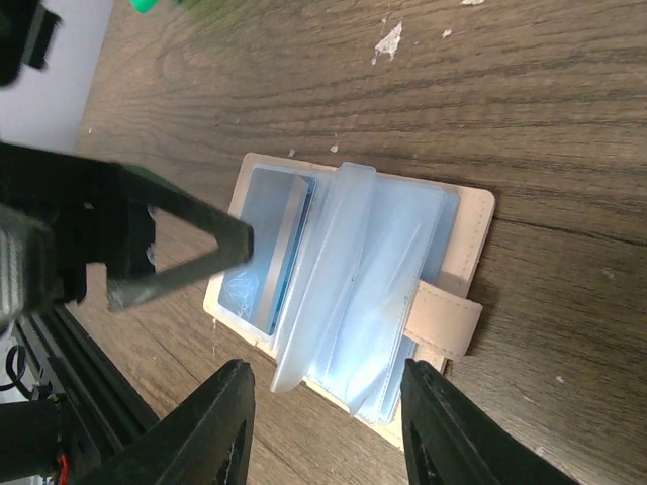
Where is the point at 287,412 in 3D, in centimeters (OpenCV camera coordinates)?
(-1.7, 8.6, 19.8)

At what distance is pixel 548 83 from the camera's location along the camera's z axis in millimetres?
143

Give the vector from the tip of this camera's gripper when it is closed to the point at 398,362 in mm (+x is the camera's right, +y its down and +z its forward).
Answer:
(28, 12, 58)

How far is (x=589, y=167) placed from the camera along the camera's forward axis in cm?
13.0

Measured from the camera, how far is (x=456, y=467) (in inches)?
2.52

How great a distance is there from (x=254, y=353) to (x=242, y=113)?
161 millimetres

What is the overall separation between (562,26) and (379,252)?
10.7 centimetres

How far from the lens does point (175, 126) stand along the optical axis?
339mm

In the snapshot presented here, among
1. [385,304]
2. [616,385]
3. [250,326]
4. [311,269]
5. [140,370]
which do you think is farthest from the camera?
[140,370]

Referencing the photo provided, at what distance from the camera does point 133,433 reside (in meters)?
0.301

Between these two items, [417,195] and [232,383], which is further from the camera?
[417,195]

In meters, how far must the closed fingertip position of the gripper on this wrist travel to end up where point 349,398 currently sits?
0.073

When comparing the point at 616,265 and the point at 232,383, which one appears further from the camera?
the point at 616,265

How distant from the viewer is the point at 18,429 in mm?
326

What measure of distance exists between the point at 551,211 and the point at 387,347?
7.7 centimetres

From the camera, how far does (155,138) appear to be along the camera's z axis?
0.361 m

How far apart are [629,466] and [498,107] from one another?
0.125 meters

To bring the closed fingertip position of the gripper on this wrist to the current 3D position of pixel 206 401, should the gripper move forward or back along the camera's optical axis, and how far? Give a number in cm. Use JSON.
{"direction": "back", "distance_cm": 2.4}

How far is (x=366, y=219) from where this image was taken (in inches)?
6.71

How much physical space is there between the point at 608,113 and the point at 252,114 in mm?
201

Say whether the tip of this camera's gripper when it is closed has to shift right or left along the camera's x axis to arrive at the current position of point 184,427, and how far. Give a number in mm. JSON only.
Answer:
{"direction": "left", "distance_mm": 23}

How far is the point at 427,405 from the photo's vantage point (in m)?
0.077

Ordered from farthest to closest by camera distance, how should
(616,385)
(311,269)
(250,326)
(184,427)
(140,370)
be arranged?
(140,370) → (250,326) → (311,269) → (616,385) → (184,427)

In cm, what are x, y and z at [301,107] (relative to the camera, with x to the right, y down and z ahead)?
(-1.2, -7.9, 23.2)

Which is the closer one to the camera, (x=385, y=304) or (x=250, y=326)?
(x=385, y=304)

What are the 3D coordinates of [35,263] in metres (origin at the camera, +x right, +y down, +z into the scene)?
(-0.052, 0.004, 0.071)

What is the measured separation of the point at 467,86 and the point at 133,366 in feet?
1.006
